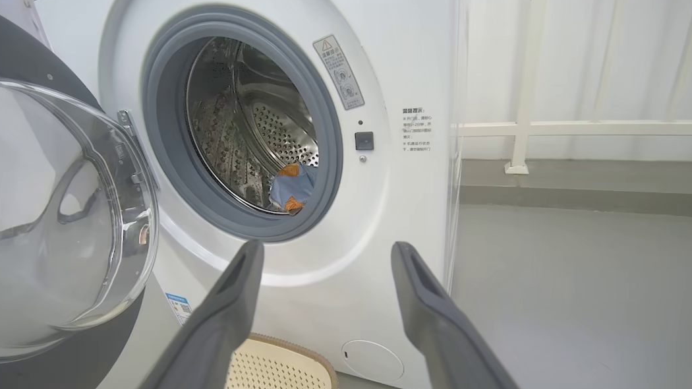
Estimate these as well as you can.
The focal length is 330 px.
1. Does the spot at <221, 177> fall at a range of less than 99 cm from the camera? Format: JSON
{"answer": true}
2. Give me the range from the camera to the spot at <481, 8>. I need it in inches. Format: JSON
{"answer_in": 38.1}
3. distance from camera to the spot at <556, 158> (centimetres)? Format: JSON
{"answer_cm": 113.0}
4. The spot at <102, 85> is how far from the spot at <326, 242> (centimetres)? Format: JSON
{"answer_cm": 41.6}
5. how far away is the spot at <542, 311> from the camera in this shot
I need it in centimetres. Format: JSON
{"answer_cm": 68.5}
